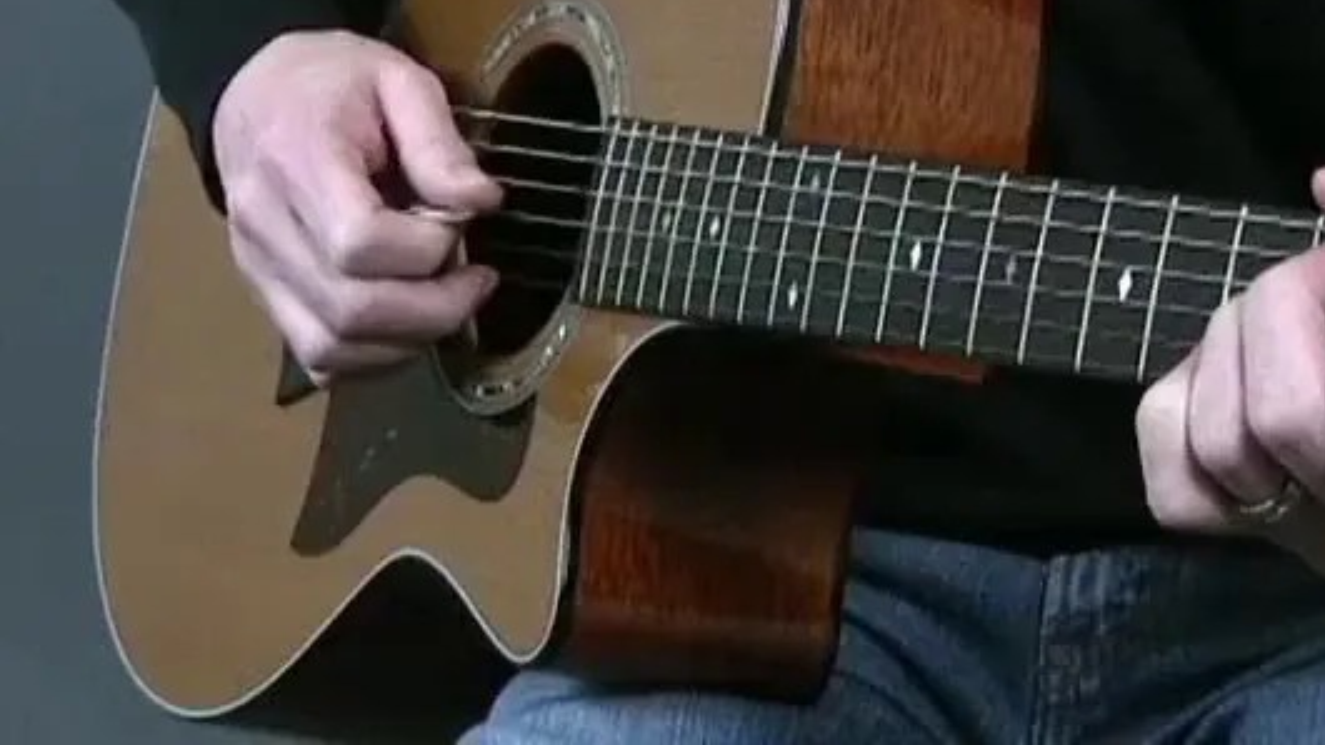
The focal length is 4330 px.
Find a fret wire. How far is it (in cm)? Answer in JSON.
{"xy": [1156, 286], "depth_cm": 113.2}
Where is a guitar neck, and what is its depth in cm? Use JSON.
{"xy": [961, 251], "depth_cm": 118.3}
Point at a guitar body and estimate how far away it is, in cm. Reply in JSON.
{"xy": [583, 16], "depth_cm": 134.4}
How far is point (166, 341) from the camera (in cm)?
151.9
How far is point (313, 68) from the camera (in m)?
1.380
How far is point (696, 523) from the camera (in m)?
1.294
